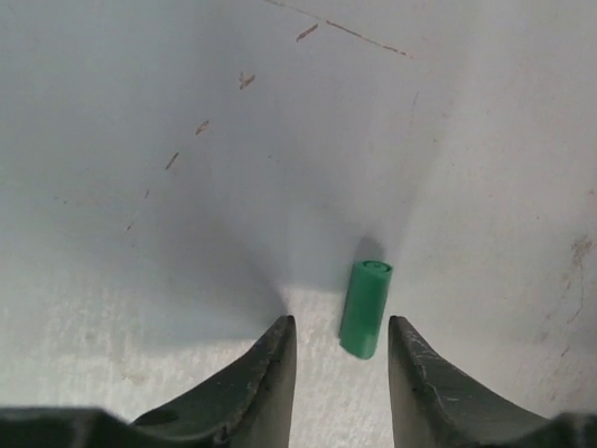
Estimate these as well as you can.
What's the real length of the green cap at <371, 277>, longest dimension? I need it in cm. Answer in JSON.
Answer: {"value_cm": 3}
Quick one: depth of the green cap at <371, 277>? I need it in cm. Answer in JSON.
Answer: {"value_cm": 15}
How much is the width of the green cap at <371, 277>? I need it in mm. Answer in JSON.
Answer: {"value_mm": 12}
